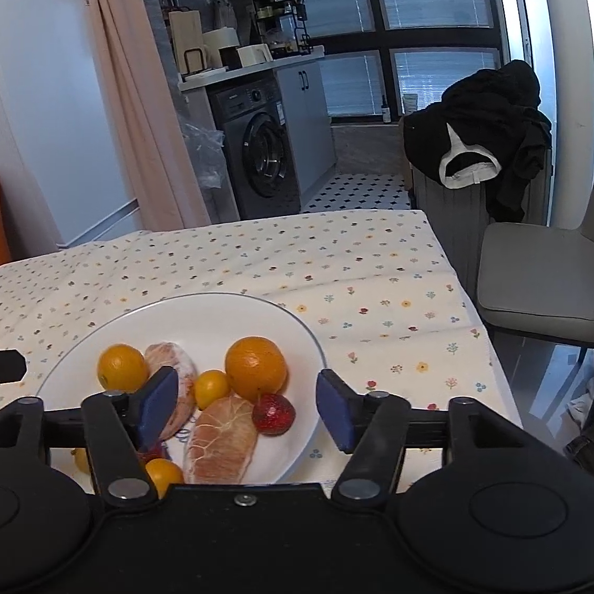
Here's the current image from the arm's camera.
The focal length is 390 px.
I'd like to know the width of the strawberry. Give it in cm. The breadth of the strawberry is about 2.6cm.
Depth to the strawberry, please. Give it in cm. Looking through the camera, the strawberry is about 22.0cm away.
